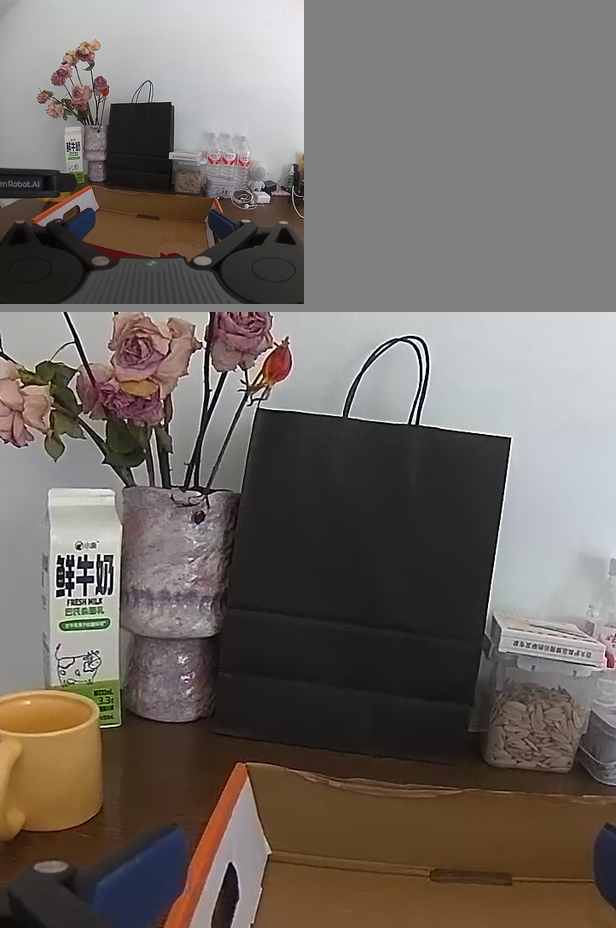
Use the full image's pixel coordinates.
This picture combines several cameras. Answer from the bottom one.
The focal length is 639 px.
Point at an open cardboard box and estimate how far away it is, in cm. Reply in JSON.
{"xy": [438, 920], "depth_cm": 36.9}
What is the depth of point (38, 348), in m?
0.618
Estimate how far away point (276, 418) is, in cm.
56.5
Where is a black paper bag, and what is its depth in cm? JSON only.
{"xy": [362, 579], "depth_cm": 59.4}
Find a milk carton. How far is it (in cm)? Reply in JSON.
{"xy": [82, 605], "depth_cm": 54.0}
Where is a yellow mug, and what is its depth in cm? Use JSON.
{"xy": [42, 758], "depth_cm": 37.5}
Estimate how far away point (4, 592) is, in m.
0.693
